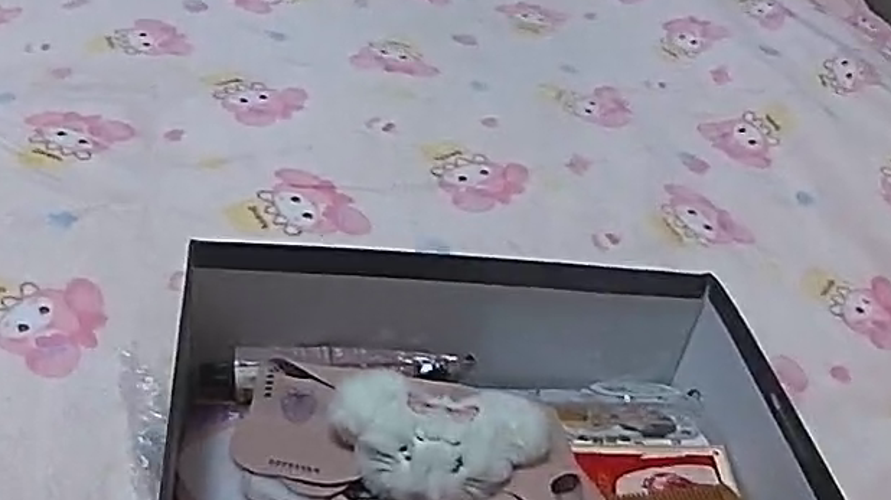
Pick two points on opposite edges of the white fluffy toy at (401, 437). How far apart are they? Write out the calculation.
True size ≈ 9.5 cm
Edges: (330, 424), (532, 463)
Apparent size = √((532 − 330)² + (463 − 424)²) = 206 px
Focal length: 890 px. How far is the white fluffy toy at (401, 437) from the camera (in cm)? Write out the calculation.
Distance from the camera = focal length × true size / apparent size = 890 × 9.5 / 206 = 41.0 cm
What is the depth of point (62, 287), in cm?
53.5
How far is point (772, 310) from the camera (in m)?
0.618
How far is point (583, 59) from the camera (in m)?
0.928
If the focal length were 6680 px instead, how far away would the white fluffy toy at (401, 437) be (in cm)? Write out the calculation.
Distance from the camera = focal length × true size / apparent size = 6680 × 9.5 / 206 = 308.1 cm
